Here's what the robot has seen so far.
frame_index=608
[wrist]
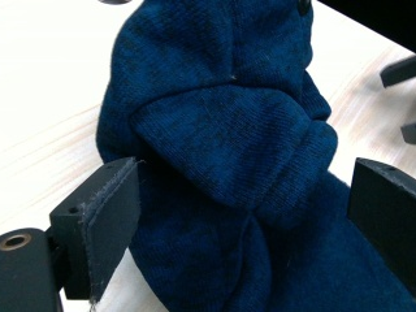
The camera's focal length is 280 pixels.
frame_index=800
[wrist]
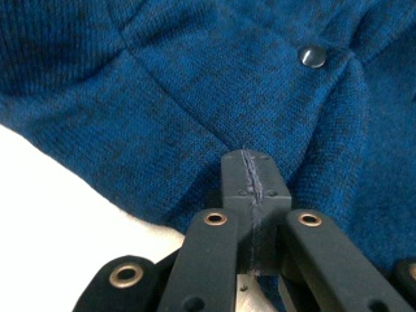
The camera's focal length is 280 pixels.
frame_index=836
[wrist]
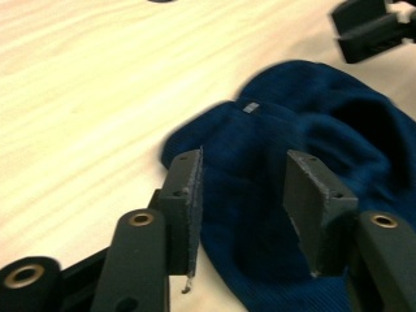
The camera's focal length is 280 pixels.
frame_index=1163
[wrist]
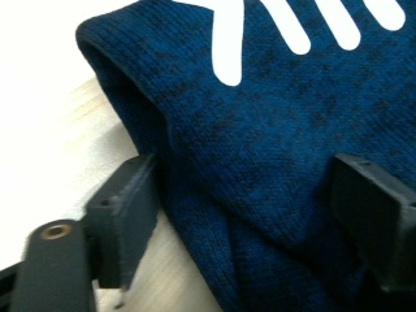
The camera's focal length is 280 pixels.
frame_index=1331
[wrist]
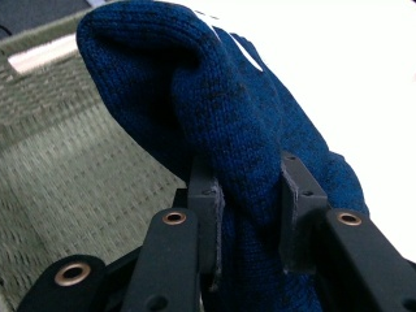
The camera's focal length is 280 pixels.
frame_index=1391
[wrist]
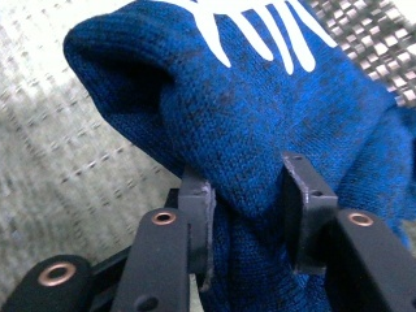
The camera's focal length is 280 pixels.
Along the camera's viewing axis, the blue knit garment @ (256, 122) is 9cm out.
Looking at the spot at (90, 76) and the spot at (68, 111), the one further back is the spot at (68, 111).
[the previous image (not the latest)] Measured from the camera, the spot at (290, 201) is 8cm away.
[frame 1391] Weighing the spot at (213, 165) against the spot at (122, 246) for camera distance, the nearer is the spot at (213, 165).
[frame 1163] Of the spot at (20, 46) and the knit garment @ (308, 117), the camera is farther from the spot at (20, 46).
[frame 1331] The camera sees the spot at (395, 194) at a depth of 39cm.
